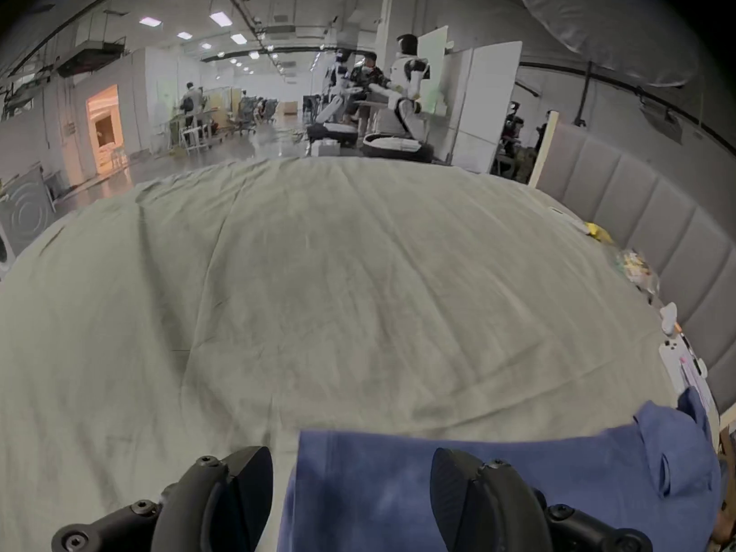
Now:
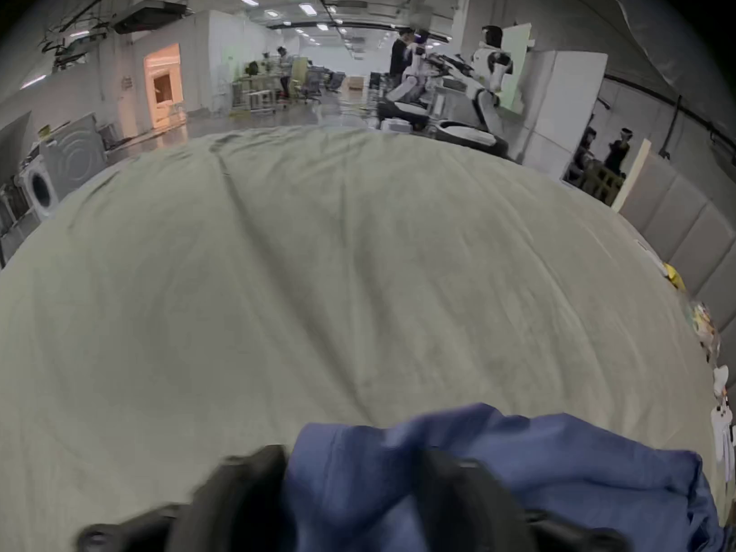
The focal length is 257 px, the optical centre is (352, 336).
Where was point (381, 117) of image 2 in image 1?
[311, 140]
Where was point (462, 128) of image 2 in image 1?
[386, 139]
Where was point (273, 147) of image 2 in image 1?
[184, 191]
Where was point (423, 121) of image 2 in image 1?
[353, 138]
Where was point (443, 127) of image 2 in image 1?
[369, 141]
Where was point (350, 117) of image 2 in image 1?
[284, 144]
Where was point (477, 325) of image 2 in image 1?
[296, 301]
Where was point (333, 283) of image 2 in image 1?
[194, 292]
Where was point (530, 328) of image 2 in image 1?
[353, 296]
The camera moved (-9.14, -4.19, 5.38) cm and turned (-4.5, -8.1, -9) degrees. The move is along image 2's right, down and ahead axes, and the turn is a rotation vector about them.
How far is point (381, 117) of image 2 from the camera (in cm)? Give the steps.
Same point in image 1: (311, 140)
Lens distortion: too large to triangulate
Estimated depth ≈ 251.1 cm
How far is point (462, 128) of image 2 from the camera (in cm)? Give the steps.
Same point in image 1: (386, 139)
Lens distortion: too large to triangulate
Estimated depth ≈ 176.5 cm
